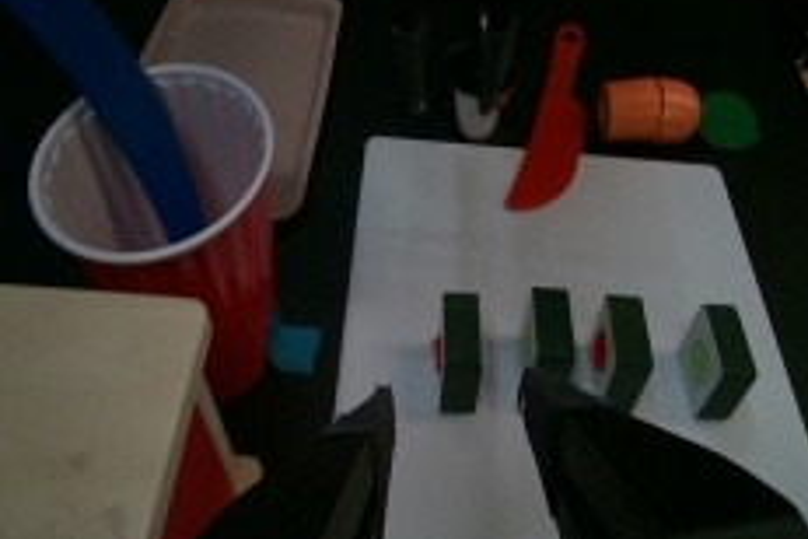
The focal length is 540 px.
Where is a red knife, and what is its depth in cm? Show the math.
Position in the image: (547, 166)
Edges: (538, 115), (585, 129)
Apparent size = sqrt((585 - 538)^2 + (129 - 115)^2) = 49 px
True size ≈ 3.6 cm
Distance from the camera = focal length * true size / apparent size = 540 * 3.6 / 49 = 39.7 cm
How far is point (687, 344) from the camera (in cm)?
30.7
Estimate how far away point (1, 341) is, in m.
0.18
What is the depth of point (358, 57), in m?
0.43
